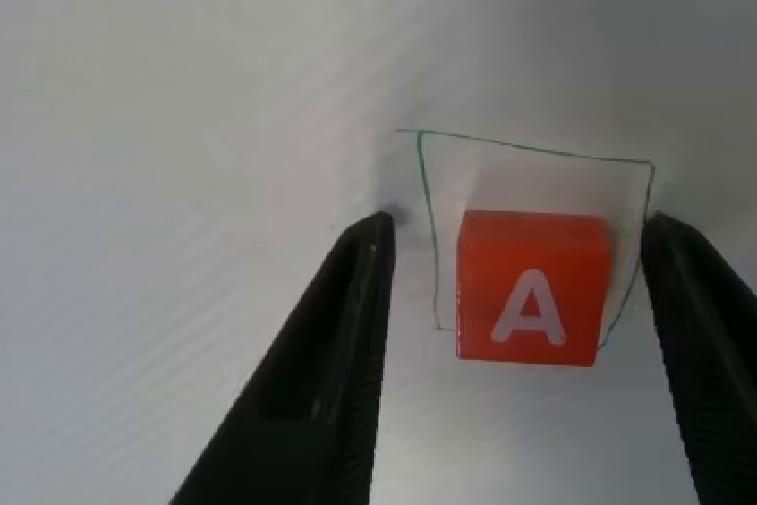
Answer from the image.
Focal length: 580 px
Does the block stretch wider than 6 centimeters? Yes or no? no
